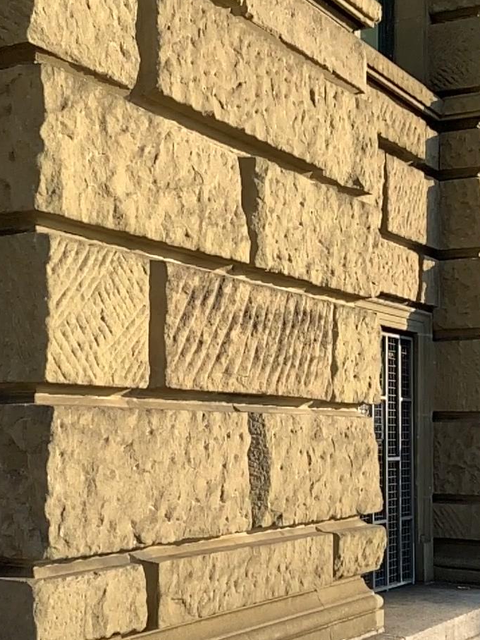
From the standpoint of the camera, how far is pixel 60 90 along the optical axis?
134 inches

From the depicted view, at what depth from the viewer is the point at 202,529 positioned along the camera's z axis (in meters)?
3.93

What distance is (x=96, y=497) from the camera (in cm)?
342

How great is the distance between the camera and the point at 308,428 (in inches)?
183

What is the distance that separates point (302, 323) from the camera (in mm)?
4709

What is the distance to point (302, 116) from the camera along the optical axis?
4.91 m

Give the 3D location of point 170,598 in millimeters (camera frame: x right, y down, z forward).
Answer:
(-231, 933, 3762)

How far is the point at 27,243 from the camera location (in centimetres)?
341

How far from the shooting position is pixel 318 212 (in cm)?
498

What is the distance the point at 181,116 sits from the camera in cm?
400

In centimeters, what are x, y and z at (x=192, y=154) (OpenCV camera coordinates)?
(-17, -60, 405)

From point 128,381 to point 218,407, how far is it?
55cm

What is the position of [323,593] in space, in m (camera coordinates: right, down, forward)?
(0.35, 1.15, 4.69)
